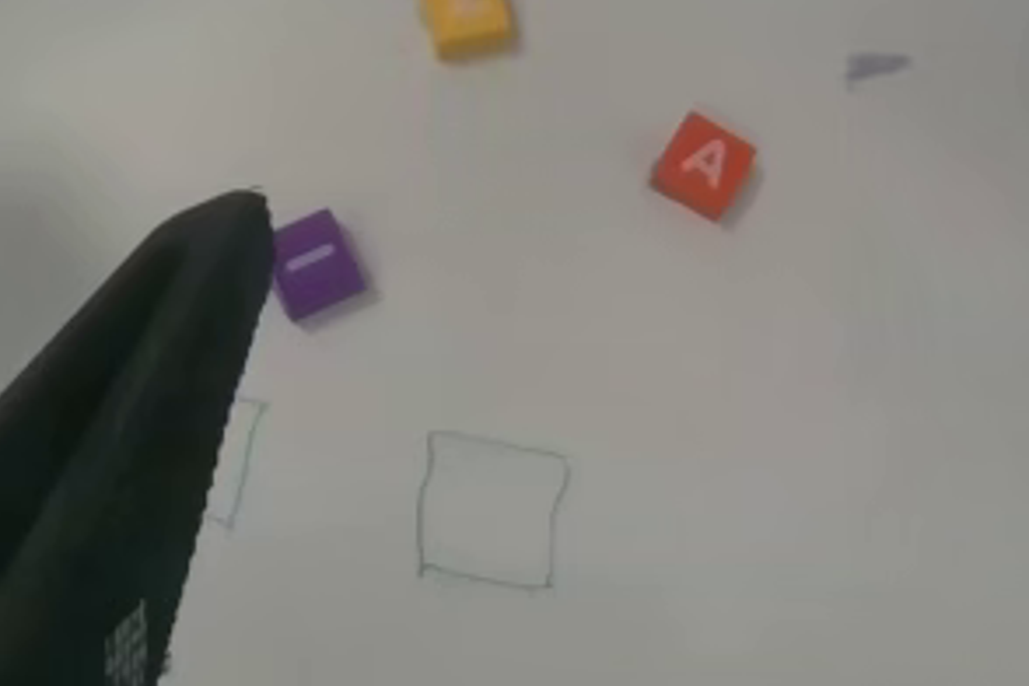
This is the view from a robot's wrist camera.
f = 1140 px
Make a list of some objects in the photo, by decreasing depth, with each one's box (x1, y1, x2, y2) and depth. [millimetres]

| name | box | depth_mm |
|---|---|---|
| red letter block | [651, 112, 756, 220] | 427 |
| purple letter block | [276, 210, 368, 322] | 400 |

